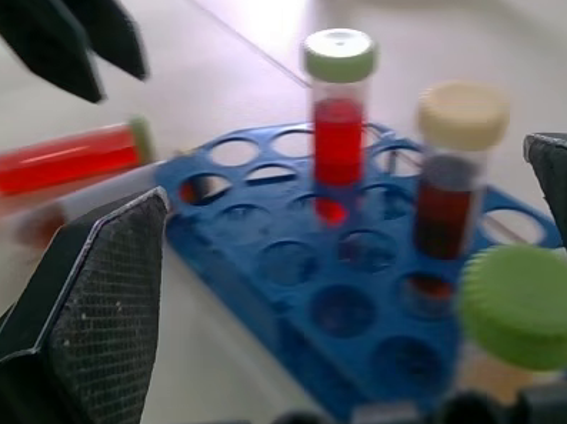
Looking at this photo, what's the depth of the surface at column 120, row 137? 14 in
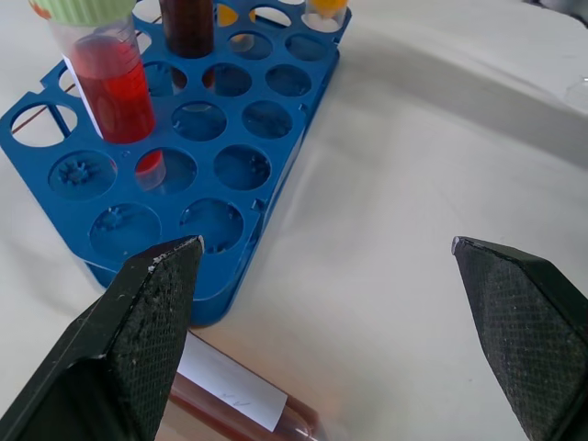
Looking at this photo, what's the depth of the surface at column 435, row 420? 7 in
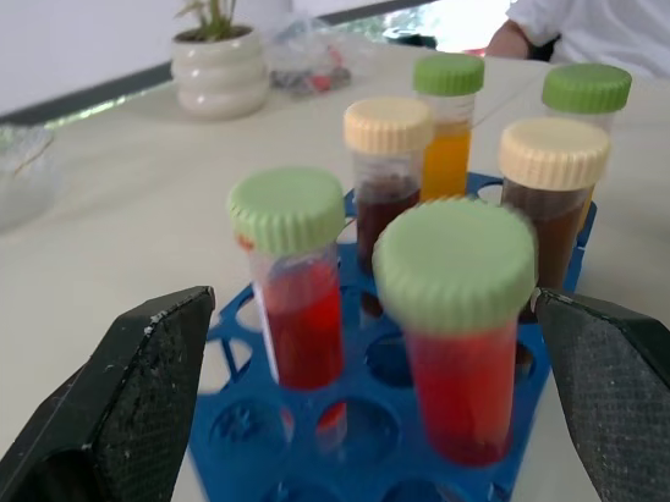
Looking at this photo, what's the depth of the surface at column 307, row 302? 6 in
